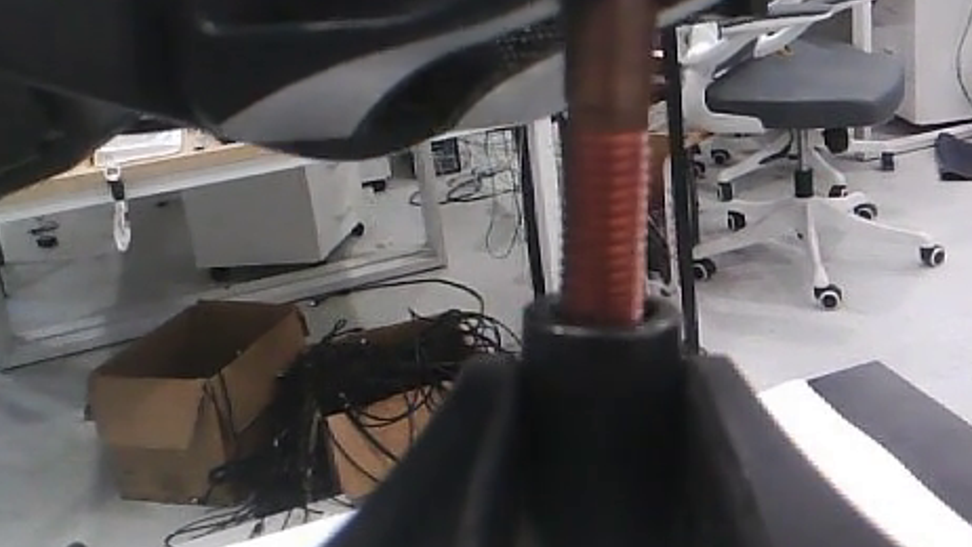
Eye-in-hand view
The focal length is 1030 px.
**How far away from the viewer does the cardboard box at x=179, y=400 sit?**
1838 mm

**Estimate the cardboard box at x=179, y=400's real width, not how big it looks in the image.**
320 mm

